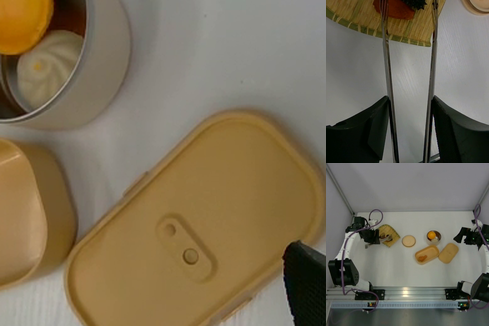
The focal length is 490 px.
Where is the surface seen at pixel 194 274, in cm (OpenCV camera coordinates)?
(1.9, 7.0, 30.5)

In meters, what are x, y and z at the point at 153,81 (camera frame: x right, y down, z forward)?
(-0.007, -0.054, 0.329)

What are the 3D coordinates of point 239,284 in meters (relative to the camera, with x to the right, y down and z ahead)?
(0.046, 0.073, 0.294)

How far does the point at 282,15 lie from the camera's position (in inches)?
11.82

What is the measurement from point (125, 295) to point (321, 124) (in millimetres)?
165

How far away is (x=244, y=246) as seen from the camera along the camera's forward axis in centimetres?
29.4

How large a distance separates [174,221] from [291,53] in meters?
0.12

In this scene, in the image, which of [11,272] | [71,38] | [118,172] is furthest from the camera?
[11,272]

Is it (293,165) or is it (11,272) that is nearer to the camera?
(293,165)

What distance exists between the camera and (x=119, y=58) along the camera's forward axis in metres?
0.32

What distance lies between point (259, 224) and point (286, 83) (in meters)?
0.09

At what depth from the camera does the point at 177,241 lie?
310mm

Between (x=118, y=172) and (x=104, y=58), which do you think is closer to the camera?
(x=104, y=58)

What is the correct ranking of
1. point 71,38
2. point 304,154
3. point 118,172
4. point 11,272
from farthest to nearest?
1. point 11,272
2. point 118,172
3. point 71,38
4. point 304,154

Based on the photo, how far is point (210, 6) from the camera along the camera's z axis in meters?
0.32

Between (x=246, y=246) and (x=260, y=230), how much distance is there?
13 mm

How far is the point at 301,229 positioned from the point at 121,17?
0.576ft

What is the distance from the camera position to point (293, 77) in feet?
0.97

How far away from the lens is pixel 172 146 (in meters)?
0.32

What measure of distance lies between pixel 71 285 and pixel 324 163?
18.6 centimetres

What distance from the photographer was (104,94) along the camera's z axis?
0.32 meters

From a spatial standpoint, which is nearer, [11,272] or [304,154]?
[304,154]

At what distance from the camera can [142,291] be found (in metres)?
0.32
